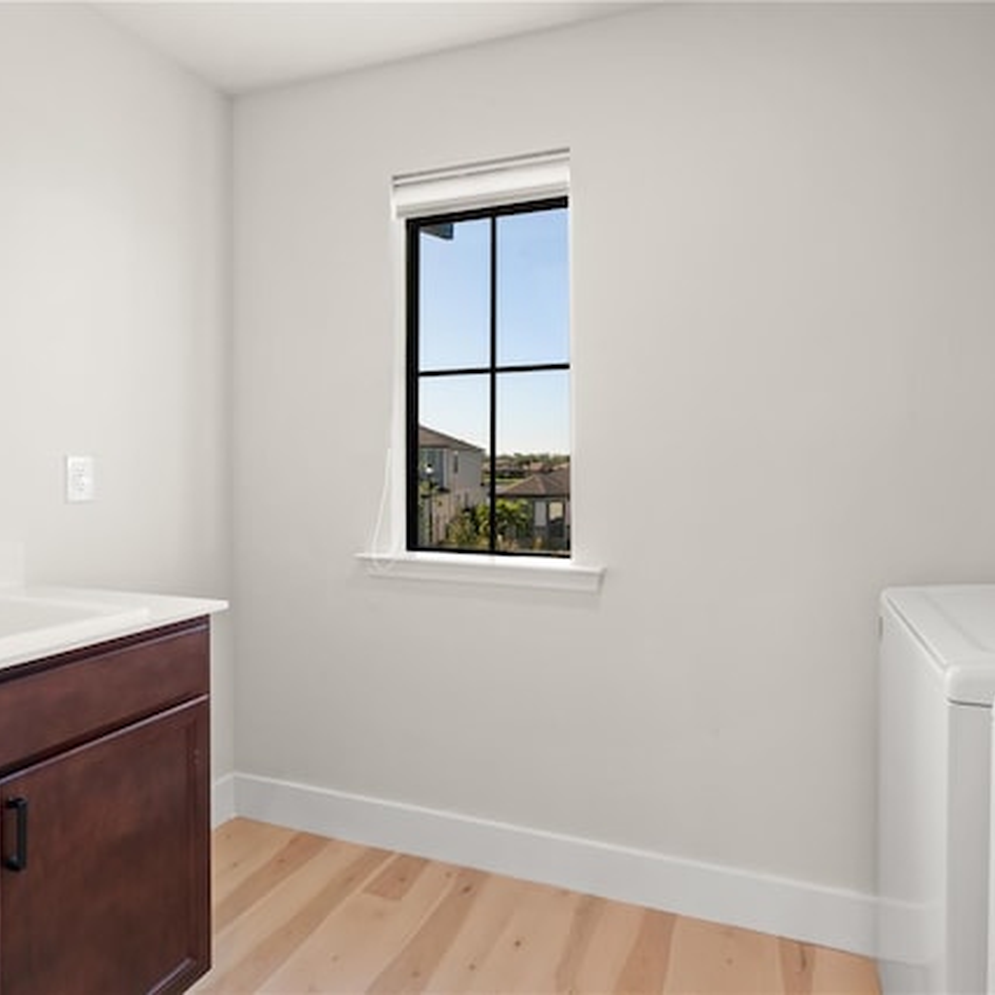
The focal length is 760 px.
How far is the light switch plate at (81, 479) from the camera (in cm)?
201.0
